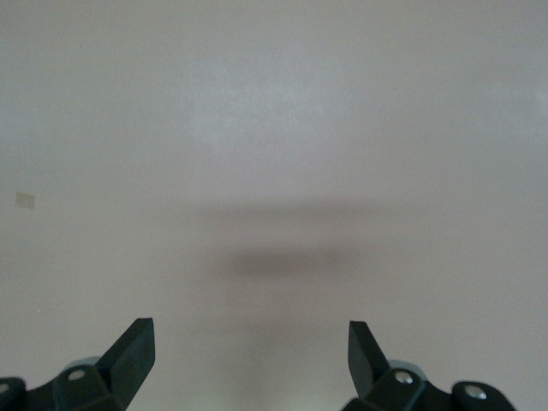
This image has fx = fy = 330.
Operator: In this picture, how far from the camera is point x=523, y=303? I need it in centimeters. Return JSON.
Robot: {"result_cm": 58.5}
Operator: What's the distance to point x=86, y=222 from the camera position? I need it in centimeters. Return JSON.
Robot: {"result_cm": 54.4}
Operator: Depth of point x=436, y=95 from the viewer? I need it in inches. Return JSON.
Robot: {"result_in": 20.5}
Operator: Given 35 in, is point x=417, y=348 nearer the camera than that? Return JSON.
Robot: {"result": true}
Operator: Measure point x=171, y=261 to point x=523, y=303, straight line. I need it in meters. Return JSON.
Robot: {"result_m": 0.623}
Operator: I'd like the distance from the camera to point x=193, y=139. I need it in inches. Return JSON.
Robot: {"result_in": 20.7}
